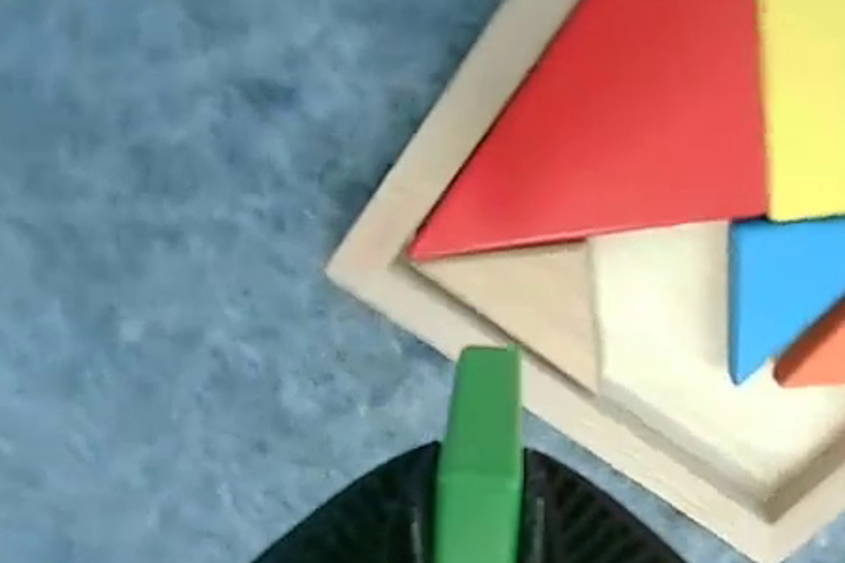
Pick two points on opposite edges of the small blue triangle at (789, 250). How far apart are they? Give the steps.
True size ~ 2.2 cm
Opposite edges: (763, 220), (836, 304)
Size in pixels = sqrt((836 - 763)**2 + (304 - 220)**2) = 111 px
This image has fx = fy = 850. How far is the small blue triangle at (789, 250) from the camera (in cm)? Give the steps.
Depth = focal length * true size / size in pixels = 850 * 2.2 / 111 = 16.8 cm
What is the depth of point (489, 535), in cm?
10.4
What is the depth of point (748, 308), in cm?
16.4
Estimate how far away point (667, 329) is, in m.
0.175
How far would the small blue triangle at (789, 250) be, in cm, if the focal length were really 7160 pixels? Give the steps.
Depth = focal length * true size / size in pixels = 7160 * 2.2 / 111 = 141.9 cm
